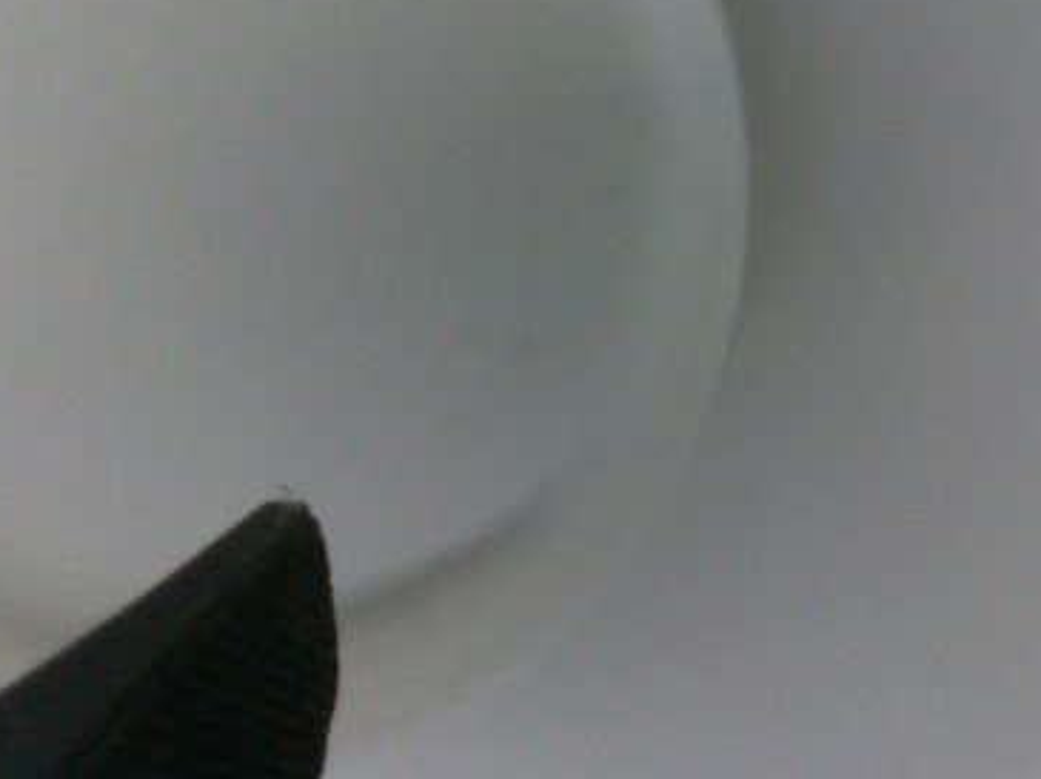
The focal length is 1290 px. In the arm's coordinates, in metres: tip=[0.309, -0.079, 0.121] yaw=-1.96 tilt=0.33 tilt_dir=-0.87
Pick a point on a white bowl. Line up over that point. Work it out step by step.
White bowl: pixel (229, 181)
Going straight down, the gripper lands at: (591, 420)
Gap right in the picture ~ -0.060 m
Gap up in the picture ~ 0.041 m
Picture right, in the arm's axes = (cos(yaw), sin(yaw)) = (cos(-1.96), sin(-1.96)) = (-0.379, -0.925)
Picture up, in the arm's axes = (-sin(yaw), cos(yaw)) = (0.925, -0.379)
Move = gap right * picture right + gap up * picture up = -0.060 * (-0.379, -0.925) + 0.041 * (0.925, -0.379) = (0.061, 0.040) m
Goal = tip + move = (0.309, -0.079) + (0.061, 0.040) = (0.370, -0.039) m
Length of the move = sqrt(0.061**2 + 0.040**2) = 0.073 m
Lined up already (within 0.02 m)? 0.073 >= 0.02, so no
